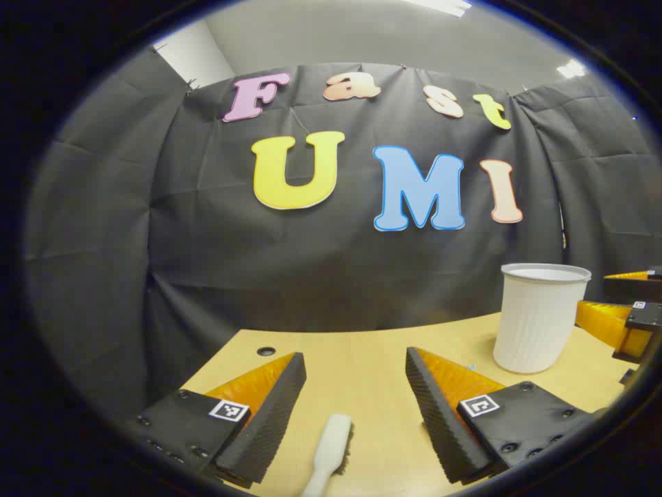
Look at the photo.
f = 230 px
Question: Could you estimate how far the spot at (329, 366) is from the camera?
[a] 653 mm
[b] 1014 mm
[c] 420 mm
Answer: c

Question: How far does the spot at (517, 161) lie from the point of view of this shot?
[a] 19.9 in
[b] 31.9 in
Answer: a

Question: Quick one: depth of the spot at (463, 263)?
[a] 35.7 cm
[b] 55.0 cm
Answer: b

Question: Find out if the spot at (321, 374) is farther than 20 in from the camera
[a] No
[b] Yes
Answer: a

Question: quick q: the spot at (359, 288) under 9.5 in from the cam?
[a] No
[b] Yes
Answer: a

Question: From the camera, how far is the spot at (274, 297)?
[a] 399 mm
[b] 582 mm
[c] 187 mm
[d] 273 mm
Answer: b

